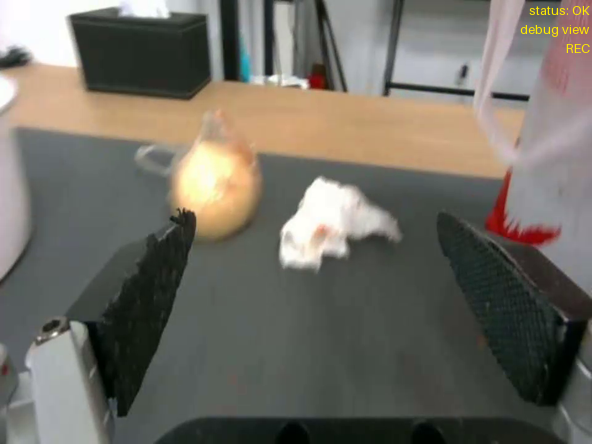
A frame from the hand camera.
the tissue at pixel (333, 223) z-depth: 28.0 centimeters
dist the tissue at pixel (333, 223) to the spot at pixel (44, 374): 23.4 centimeters
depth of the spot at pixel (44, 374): 6.3 centimeters
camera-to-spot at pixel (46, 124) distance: 46.0 centimeters
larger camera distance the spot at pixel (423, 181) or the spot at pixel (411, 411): the spot at pixel (423, 181)
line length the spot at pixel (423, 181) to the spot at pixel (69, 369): 37.5 centimeters
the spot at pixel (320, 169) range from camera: 38.0 centimeters
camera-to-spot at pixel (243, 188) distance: 27.3 centimeters
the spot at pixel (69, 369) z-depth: 6.4 centimeters
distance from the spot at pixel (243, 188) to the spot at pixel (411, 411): 18.5 centimeters
